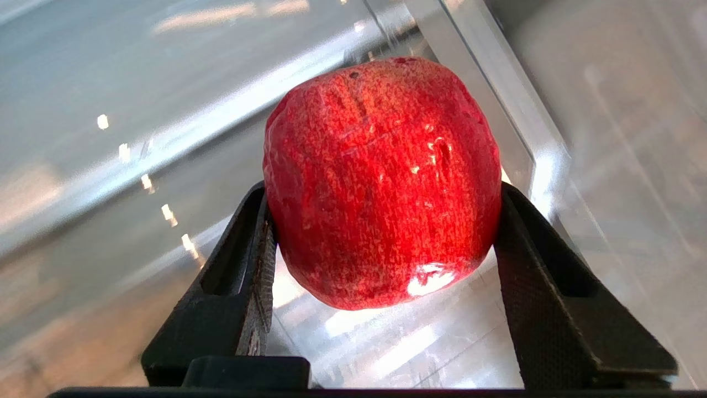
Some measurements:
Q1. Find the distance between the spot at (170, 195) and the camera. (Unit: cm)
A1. The spot at (170, 195) is at a depth of 28.2 cm.

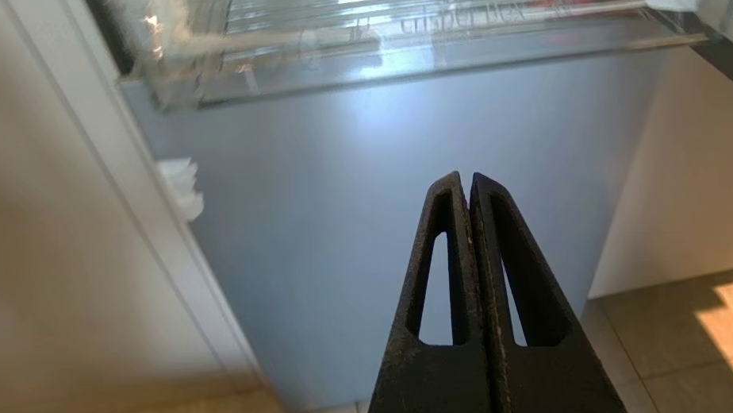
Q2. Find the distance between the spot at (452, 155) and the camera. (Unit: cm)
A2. The spot at (452, 155) is at a depth of 62.3 cm.

